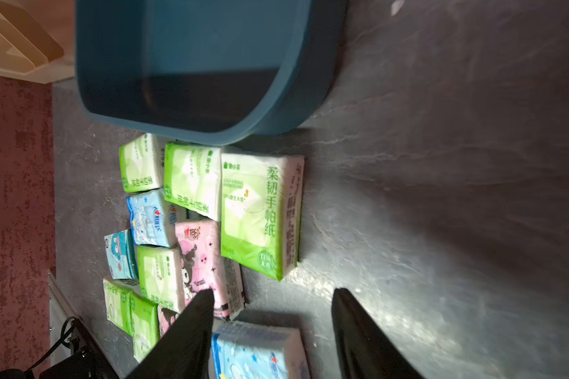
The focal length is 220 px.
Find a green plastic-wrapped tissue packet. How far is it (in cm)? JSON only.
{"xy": [261, 180], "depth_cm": 14.3}
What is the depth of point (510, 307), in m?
0.101
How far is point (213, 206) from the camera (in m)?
0.170
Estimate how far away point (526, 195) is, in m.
0.097
